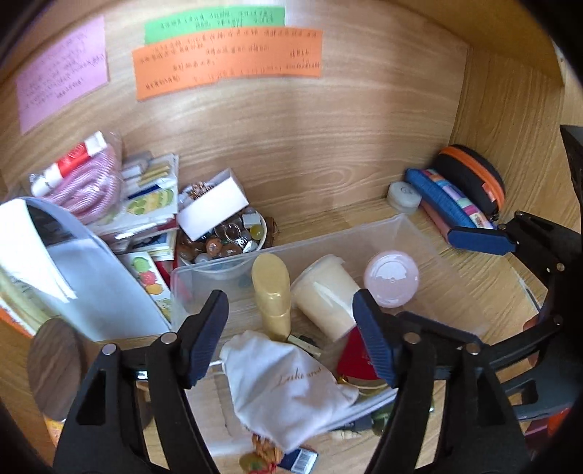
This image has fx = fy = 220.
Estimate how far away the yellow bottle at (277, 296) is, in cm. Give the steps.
Actual span: about 2.5 cm
Edges: (255, 300), (290, 295)
Span in pixels = sqrt((290 - 255)^2 + (300 - 295)^2) = 35 px
Depth = focal length * actual span / span in pixels = 220 * 2.5 / 35 = 15.7 cm
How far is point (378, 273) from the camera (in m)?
0.214
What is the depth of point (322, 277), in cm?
19.4
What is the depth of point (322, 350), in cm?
20.7
